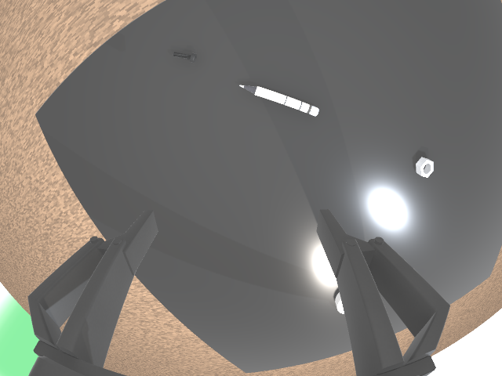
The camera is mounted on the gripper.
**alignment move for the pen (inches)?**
1.8 to the right and 2.5 up

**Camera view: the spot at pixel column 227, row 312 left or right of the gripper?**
left

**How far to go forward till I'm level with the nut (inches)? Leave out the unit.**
5.9

